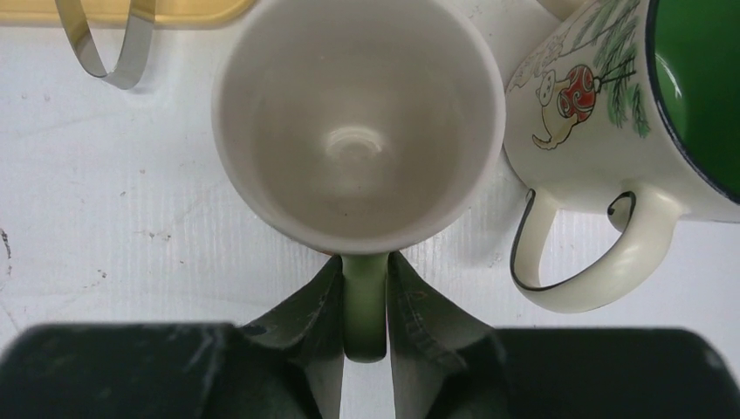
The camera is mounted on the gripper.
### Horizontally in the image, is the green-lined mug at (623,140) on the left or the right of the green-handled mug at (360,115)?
Right

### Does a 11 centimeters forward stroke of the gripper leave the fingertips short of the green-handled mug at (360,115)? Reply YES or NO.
NO

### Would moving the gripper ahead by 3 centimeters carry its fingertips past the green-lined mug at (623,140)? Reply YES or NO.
YES

